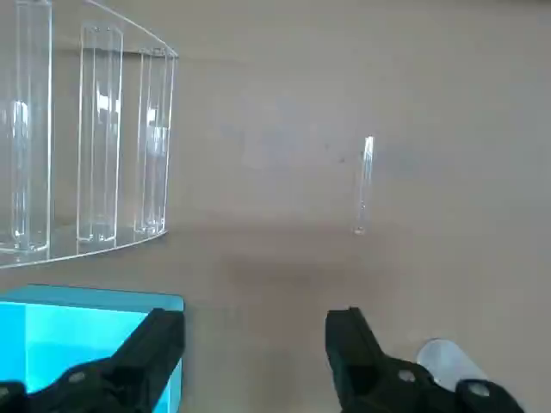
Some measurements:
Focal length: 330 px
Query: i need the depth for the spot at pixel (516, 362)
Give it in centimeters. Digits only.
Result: 64.3
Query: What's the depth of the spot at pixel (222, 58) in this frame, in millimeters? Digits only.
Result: 572
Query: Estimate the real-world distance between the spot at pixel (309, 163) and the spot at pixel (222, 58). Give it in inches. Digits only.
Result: 9.2
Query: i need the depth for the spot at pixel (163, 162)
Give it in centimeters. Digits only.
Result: 59.5
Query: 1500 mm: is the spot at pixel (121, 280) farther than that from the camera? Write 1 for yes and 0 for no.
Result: 0
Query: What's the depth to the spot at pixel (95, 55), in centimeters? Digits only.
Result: 56.8
